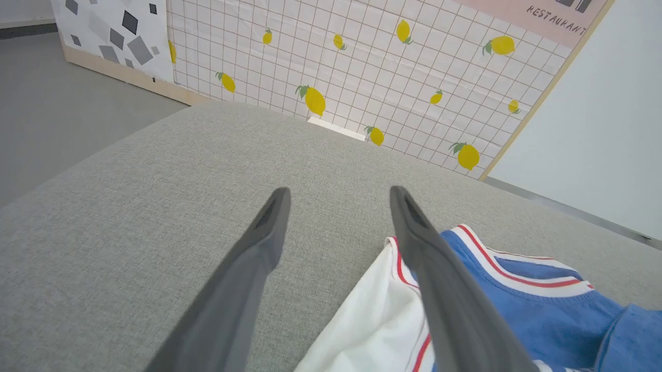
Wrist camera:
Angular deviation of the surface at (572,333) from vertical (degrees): 64
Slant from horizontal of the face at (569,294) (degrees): 25
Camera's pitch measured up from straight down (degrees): 51
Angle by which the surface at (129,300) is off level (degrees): 0
